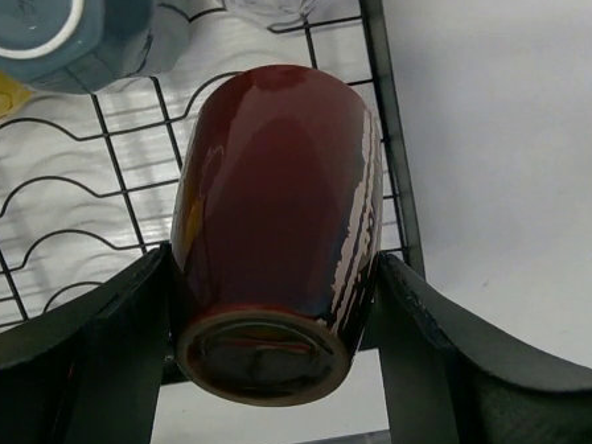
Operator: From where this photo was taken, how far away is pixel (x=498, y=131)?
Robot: About 0.330 m
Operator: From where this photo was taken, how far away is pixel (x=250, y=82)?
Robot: About 0.153 m
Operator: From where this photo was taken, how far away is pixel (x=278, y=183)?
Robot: About 0.126 m
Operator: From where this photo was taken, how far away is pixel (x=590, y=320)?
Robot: About 0.377 m
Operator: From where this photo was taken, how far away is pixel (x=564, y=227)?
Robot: About 0.353 m
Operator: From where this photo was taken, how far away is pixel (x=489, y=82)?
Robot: About 0.320 m
